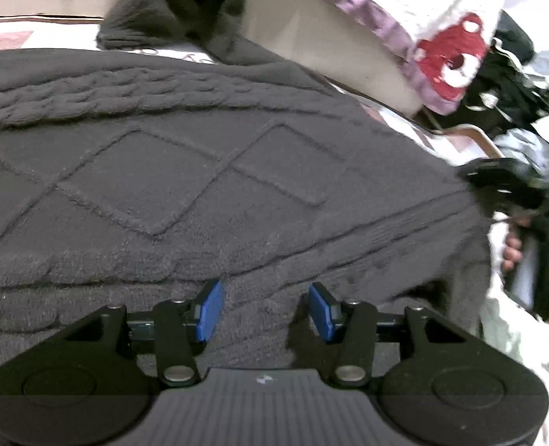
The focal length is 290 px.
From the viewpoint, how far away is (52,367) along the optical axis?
0.049m

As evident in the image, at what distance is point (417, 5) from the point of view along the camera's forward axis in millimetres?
354

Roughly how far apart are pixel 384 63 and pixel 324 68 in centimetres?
13.6

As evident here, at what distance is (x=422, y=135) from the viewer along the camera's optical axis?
645 mm

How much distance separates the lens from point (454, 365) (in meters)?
0.056

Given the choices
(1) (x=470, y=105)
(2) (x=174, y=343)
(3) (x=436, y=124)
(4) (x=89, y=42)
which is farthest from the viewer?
(3) (x=436, y=124)

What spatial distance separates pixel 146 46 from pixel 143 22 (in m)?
0.033

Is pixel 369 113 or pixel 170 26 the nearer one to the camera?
pixel 170 26

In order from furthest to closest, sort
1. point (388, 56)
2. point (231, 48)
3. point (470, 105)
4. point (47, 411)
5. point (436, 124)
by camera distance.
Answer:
point (436, 124), point (470, 105), point (388, 56), point (231, 48), point (47, 411)

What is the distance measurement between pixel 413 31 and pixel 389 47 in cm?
6.2

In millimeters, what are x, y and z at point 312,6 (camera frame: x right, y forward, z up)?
(67, 380, 354)

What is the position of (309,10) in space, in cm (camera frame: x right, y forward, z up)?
(6.2, 38.7, 34.9)

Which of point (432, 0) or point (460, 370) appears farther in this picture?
point (432, 0)

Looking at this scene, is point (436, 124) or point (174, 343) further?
point (436, 124)

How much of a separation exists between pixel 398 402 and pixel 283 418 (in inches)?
0.95

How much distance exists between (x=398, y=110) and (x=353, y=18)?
0.322 metres

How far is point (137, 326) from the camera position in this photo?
0.288ft

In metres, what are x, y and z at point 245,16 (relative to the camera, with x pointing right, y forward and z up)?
(-0.043, 0.375, 0.325)

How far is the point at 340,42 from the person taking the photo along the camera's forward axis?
1.489 ft

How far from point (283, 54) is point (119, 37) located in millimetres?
289

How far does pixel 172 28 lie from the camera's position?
0.292 metres

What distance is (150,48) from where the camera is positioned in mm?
296

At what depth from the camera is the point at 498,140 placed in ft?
1.976
